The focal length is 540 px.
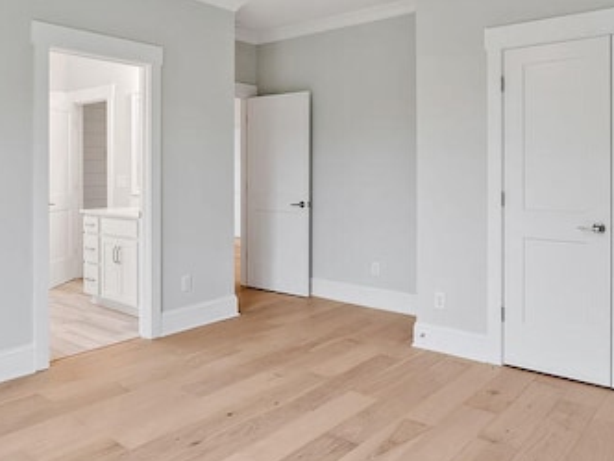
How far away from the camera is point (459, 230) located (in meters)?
3.79

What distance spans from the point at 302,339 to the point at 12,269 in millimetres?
2045

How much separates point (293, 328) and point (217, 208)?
117 cm

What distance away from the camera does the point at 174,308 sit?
430cm

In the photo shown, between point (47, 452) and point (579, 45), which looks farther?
point (579, 45)

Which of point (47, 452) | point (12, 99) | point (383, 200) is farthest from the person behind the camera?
point (383, 200)

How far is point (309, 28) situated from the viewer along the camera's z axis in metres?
5.27

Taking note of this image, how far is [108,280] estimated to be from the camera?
4.89 metres

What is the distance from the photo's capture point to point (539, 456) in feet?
8.49

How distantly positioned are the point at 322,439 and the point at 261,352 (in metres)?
1.25

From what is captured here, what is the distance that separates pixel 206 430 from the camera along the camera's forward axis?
275 centimetres

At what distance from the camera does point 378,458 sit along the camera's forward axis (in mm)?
2535

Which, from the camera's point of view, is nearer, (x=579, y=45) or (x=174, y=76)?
(x=579, y=45)

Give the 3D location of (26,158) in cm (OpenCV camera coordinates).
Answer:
(-174, -45, 326)

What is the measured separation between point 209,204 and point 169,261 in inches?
23.6

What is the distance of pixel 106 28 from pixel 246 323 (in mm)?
2536

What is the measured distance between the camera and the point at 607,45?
3117 millimetres

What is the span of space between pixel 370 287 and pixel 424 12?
2.52 meters

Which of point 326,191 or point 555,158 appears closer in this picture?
point 555,158

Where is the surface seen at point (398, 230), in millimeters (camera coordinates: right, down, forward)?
(812, -19, 4933)

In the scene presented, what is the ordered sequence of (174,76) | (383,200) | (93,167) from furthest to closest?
(93,167), (383,200), (174,76)

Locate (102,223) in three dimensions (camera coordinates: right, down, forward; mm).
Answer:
(-1880, -80, 4917)

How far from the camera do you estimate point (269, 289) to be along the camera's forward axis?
18.9 ft
